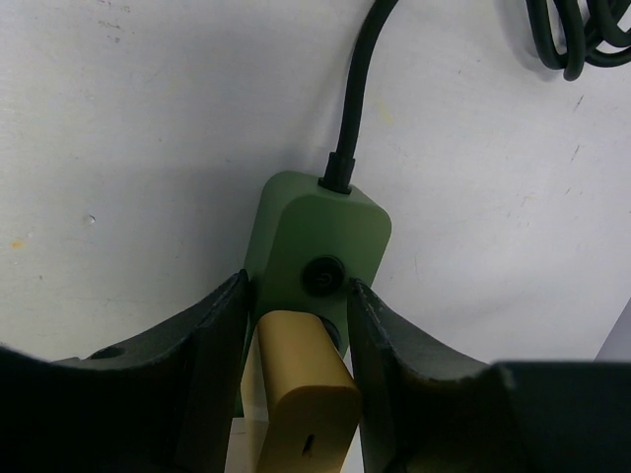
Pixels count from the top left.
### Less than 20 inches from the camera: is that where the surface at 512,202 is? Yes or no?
Yes.

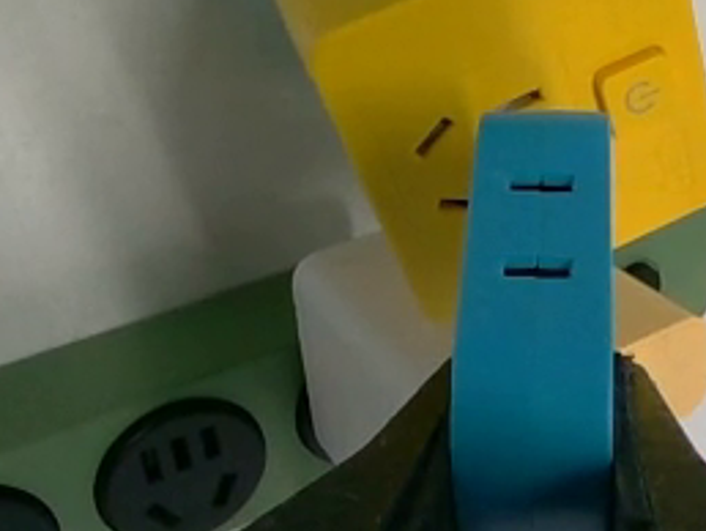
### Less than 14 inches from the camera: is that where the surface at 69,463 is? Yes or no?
Yes.

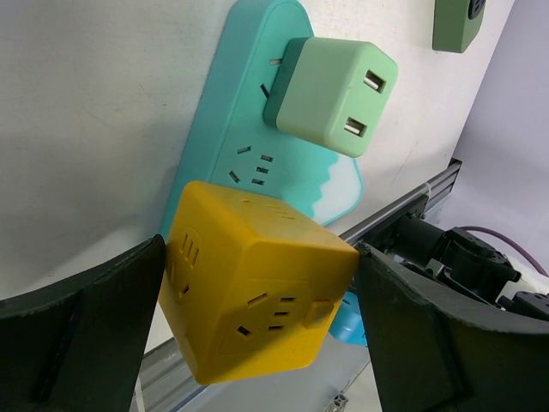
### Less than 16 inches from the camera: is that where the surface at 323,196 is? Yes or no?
Yes.

